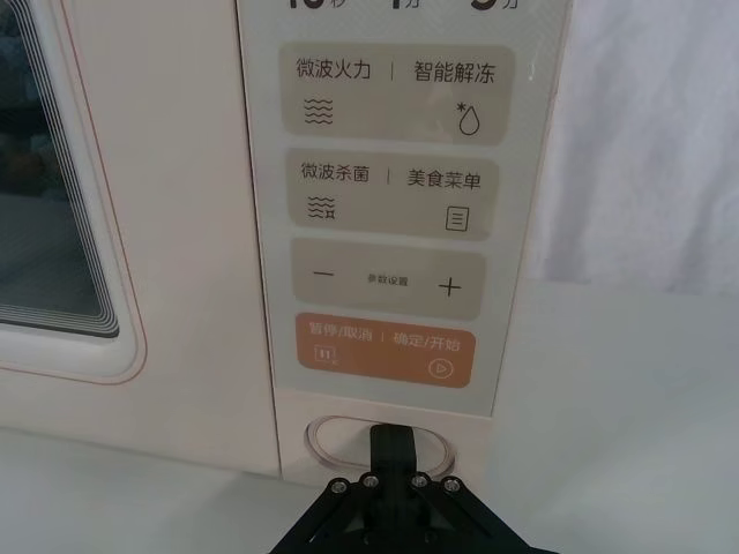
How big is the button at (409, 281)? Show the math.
Actual size ≈ 5.8 cm
Edges: (292, 270), (483, 288)
Apparent size = √((483 - 292)² + (288 - 270)²) = 192 px
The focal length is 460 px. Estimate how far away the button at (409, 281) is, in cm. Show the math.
Depth = focal length × actual size / apparent size = 460 × 5.8 / 192 = 13.9 cm
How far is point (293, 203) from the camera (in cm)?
13.2
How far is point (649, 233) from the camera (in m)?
0.433
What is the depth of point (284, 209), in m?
0.133
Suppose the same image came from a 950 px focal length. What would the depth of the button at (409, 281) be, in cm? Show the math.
Depth = focal length × actual size / apparent size = 950 × 5.8 / 192 = 28.7 cm
